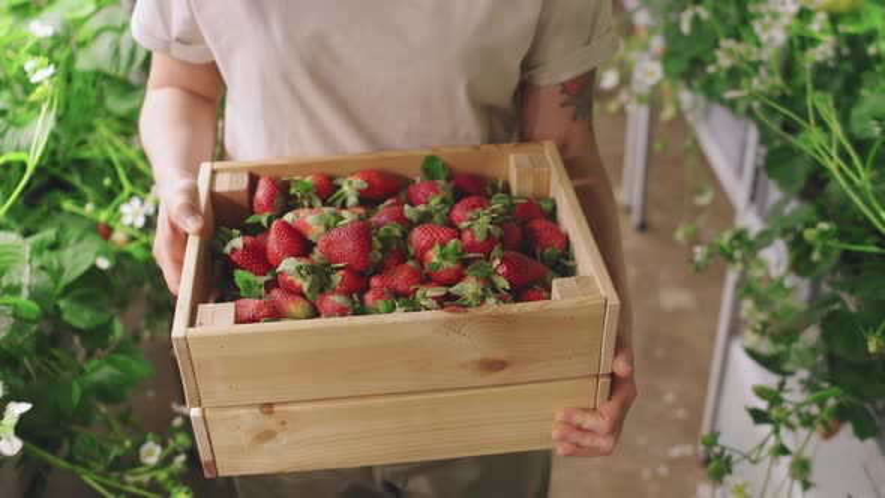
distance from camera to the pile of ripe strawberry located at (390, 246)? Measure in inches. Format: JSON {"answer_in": 44.0}
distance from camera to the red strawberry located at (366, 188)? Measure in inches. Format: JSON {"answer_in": 46.6}
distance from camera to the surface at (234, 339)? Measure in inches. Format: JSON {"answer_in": 40.3}
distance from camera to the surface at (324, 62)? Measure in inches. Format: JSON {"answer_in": 46.6}
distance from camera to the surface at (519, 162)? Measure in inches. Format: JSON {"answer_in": 47.3}
